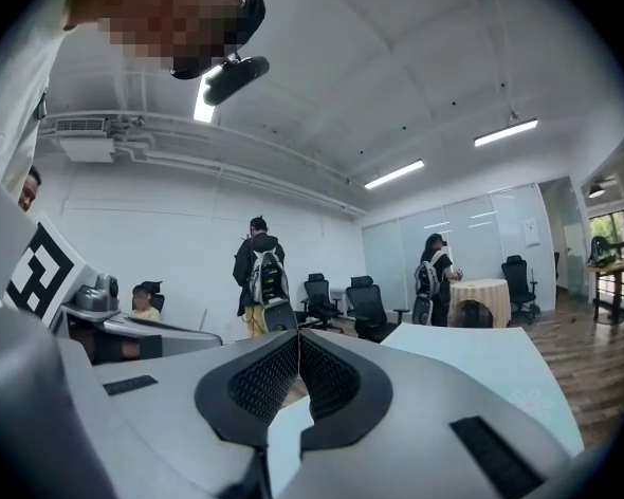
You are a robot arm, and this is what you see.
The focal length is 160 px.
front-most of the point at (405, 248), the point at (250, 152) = The point at (250, 152).
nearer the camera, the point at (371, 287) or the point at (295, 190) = The point at (371, 287).
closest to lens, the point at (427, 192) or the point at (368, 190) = The point at (427, 192).
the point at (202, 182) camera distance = 2.15 m.
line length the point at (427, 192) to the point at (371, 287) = 2.60 m.
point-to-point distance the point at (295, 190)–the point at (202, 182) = 1.57 m.
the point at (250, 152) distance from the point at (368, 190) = 3.11 m.
